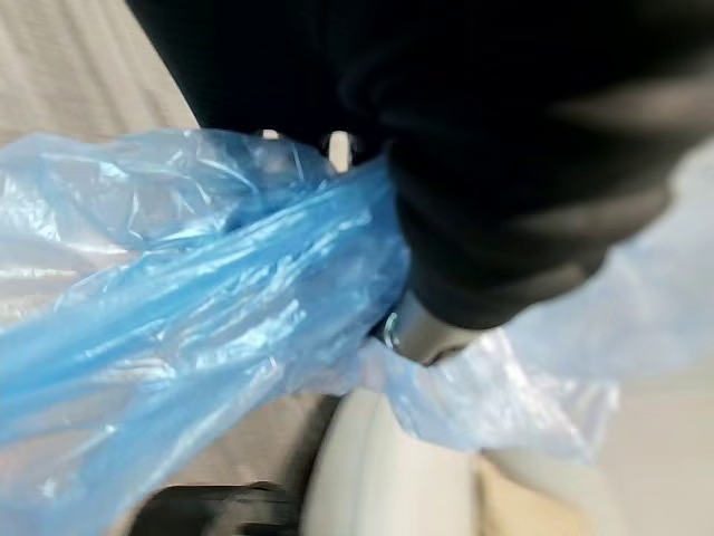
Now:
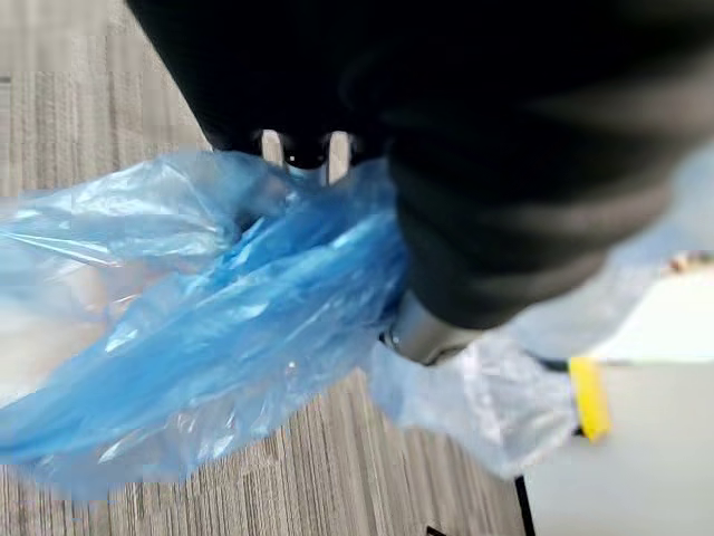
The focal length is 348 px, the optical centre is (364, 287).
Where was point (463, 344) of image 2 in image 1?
on the gripper
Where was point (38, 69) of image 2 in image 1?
out of view
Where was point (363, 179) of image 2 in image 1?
moved
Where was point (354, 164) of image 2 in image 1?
on the gripper
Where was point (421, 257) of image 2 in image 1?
on the gripper
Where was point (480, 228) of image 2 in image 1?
on the gripper
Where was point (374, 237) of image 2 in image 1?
moved
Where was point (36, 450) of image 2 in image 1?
out of view
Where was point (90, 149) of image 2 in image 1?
out of view
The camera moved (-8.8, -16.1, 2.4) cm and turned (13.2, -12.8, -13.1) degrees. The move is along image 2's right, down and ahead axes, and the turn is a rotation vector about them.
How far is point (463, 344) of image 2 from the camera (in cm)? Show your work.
Same point in image 1: it moves with the camera, so can't triangulate
Estimated depth ≈ 10.7 cm
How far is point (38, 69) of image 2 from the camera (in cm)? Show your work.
Same point in image 1: out of view, so can't triangulate
Estimated depth ≈ 51.6 cm
